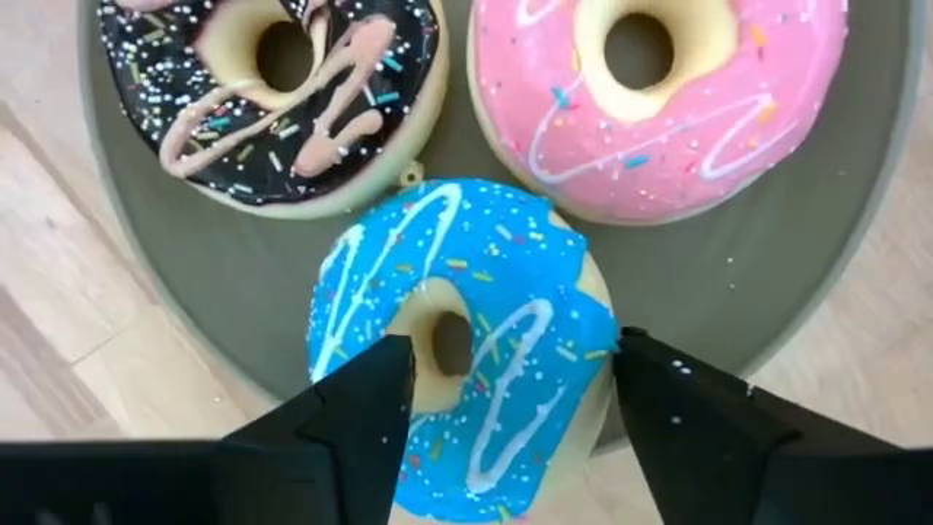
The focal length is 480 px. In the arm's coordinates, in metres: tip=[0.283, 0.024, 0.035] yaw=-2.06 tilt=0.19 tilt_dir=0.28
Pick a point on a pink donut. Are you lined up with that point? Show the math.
Pink donut: pixel (639, 155)
Where the gripper would land: (515, 346)
Gap right in the image ≈ 0.025 m
Gap up in the image ≈ 0.043 m
Image right, in the arm's axes = (cos(yaw), sin(yaw)) = (cos(-2.06), sin(-2.06)) = (-0.470, -0.883)
Image up, in the arm's axes = (-sin(yaw), cos(yaw)) = (0.883, -0.470)
Move = gap right * image right + gap up * image up = 0.025 * (-0.470, -0.883) + 0.043 * (0.883, -0.470) = (0.026, -0.042) m
Target = tip + move = (0.283, 0.024) + (0.026, -0.042) = (0.309, -0.018) m
Length of the move = sqrt(0.026^2 + (-0.042)^2) = 0.049 m
Lined up (within 0.02 m)? 0.049 >= 0.02, so no
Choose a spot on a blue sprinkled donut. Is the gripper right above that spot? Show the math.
Blue sprinkled donut: pixel (468, 250)
Where the gripper would land: (515, 346)
Gap right in the image ≈ -0.012 m
Gap up in the image ≈ 0.022 m
Image right, in the arm's axes = (cos(yaw), sin(yaw)) = (cos(-2.06), sin(-2.06)) = (-0.470, -0.883)
Image up, in the arm's axes = (-sin(yaw), cos(yaw)) = (0.883, -0.470)
Move = gap right * image right + gap up * image up = -0.012 * (-0.470, -0.883) + 0.022 * (0.883, -0.470) = (0.025, 0.000) m
Target = tip + move = (0.283, 0.024) + (0.025, 0.000) = (0.308, 0.024) m
Length of the move = sqrt(0.025^2 + 0.000^2) = 0.025 m
Lined up (within 0.02 m)? 0.025 >= 0.02, so no
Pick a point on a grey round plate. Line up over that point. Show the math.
Grey round plate: pixel (235, 261)
Where the gripper would land: (515, 346)
Gap right in the image ≈ -0.089 m
Gap up in the image ≈ 0.010 m
Image right, in the arm's axes = (cos(yaw), sin(yaw)) = (cos(-2.06), sin(-2.06)) = (-0.470, -0.883)
Image up, in the arm's axes = (-sin(yaw), cos(yaw)) = (0.883, -0.470)
Move = gap right * image right + gap up * image up = -0.089 * (-0.470, -0.883) + 0.010 * (0.883, -0.470) = (0.051, 0.074) m
Target = tip + move = (0.283, 0.024) + (0.051, 0.074) = (0.334, 0.098) m
Length of the move = sqrt(0.051^2 + 0.074^2) = 0.090 m
Lined up before moving (within 0.02 m)? 0.090 >= 0.02, so no
